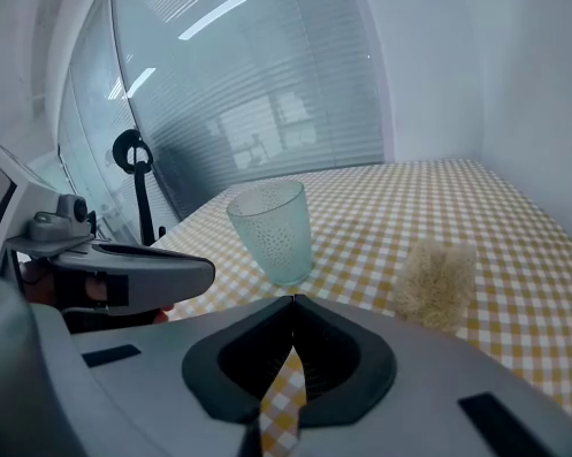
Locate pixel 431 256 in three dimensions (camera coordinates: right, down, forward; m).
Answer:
(0.141, 0.030, 0.140)

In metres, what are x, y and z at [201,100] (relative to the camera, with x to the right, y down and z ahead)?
(-0.321, -0.468, 0.516)

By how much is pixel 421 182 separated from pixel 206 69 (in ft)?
2.428

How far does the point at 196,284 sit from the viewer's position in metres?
0.088

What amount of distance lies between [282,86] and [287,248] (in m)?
0.506

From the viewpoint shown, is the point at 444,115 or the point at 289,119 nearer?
the point at 444,115

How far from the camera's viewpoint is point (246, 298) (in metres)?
0.190

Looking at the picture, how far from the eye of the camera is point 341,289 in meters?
0.167

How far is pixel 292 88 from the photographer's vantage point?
16.23 inches

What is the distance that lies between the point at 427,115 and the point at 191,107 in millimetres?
797

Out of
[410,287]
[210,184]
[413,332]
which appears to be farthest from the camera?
[210,184]

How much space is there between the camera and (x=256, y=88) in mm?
441

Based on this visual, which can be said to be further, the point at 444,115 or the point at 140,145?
the point at 140,145

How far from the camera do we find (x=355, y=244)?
214mm

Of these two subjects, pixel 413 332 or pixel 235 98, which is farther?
pixel 235 98

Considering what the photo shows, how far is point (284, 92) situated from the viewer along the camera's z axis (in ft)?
1.403

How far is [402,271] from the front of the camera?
151 mm

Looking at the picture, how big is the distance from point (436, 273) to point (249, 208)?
0.196 m

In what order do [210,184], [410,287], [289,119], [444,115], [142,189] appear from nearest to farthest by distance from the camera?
[410,287] → [444,115] → [289,119] → [142,189] → [210,184]

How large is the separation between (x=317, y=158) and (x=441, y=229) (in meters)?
0.424

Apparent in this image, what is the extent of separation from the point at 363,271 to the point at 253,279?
0.129 m

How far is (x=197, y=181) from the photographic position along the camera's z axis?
76.1 cm

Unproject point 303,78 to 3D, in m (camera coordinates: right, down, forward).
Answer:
(0.045, -0.420, 0.387)
